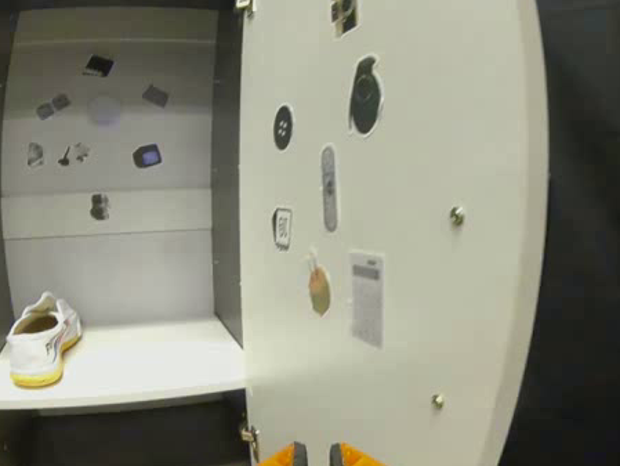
Query: Can you estimate how far pixel <559, 97> is from pixel <98, 67>? (in millimetres) Format: JSON
Result: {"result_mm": 948}
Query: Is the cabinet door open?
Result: Yes, it's open.
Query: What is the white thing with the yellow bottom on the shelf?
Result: A shoe.
Query: Distance, the yellow sole near <37, 380> to pixel <134, 351>? (in millimetres) Format: JSON
Result: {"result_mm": 157}
Query: What is the depth value of the yellow sole near <37, 380>? (in millimetres) Format: JSON
Result: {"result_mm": 403}
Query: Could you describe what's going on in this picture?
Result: A cabinet stands open, with its pale door swung out and covered in scattered cut-out stickers or pictures. Inside, more small pictures are stuck to the back wall, and footwear rests on a white shelf at the left. The orange and dark tips of a gripper show at the bottom edge.
